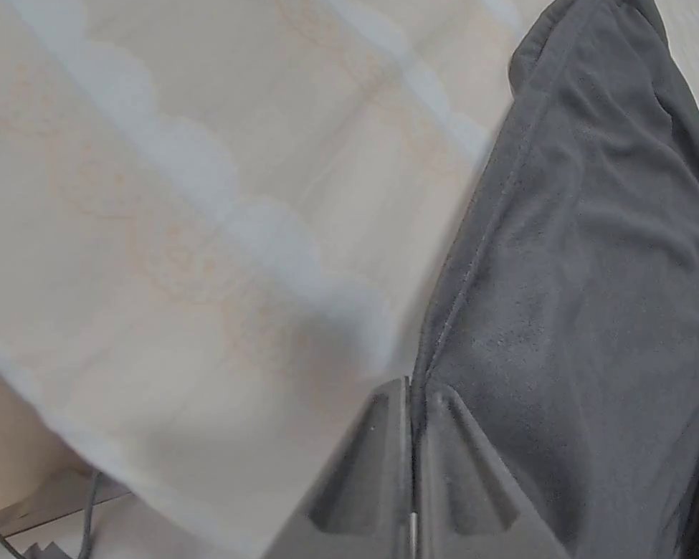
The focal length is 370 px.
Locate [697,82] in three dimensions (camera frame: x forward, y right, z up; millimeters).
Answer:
(264, 391, 205)

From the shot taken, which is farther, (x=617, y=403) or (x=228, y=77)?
(x=617, y=403)

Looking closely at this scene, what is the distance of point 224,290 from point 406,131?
73 mm

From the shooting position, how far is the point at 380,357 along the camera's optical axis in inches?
4.17

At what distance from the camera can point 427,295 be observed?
0.111m

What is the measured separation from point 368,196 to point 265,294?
0.130ft

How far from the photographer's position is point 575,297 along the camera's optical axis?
0.431 feet

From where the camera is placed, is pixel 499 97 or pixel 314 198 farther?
pixel 499 97

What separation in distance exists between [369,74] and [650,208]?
6.93 inches

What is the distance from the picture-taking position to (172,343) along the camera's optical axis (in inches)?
3.42

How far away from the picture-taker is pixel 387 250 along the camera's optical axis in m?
0.108

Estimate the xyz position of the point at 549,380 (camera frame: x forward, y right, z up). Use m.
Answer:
(0.117, 0.067, -0.037)

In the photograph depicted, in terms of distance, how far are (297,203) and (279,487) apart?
75mm

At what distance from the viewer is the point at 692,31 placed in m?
0.296

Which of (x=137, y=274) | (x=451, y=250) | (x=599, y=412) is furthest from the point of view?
(x=599, y=412)

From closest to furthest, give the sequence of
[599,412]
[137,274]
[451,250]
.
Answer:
[137,274] → [451,250] → [599,412]

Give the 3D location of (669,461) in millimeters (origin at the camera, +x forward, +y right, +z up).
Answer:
(165, 180, -120)

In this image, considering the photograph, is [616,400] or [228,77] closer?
[228,77]

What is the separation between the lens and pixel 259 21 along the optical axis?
0.093 metres

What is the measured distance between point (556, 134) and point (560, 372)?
0.097 m

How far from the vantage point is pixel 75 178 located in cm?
7.7

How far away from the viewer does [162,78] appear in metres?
0.083

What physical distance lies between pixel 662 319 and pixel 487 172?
0.147 meters
